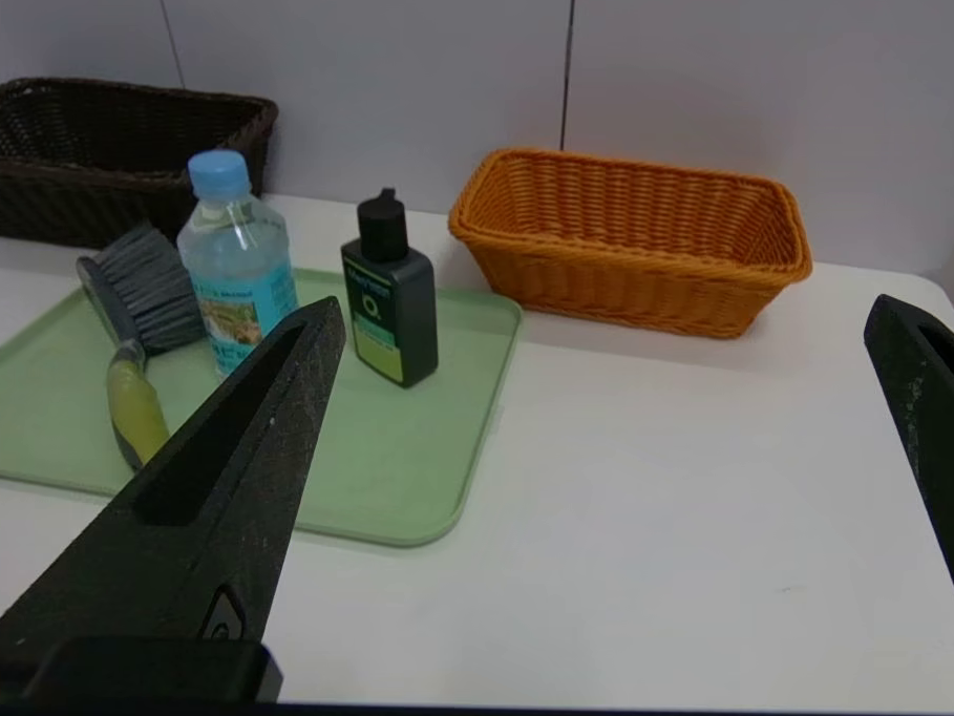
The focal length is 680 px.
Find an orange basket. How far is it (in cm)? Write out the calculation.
Pixel: (638, 276)
Edge pixels: (449, 222), (811, 265)
Size in pixels = sqrt((811 - 449)^2 + (265 - 222)^2) = 365 px
Physical size ≈ 28.6 cm
Depth = focal length * physical size / size in pixels = 680 * 28.6 / 365 = 53.3 cm
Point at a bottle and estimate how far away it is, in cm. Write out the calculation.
Pixel: (232, 241)
Edge pixels: (189, 272), (288, 240)
Size in pixels = sqrt((288 - 189)^2 + (272 - 240)^2) = 104 px
Physical size ≈ 6.3 cm
Depth = focal length * physical size / size in pixels = 680 * 6.3 / 104 = 41.2 cm
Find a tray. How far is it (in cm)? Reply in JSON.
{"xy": [14, 423], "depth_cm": 46.1}
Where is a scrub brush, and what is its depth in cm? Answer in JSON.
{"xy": [134, 276], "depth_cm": 53.6}
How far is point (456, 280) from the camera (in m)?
0.640
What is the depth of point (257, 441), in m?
0.085
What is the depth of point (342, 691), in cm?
33.6
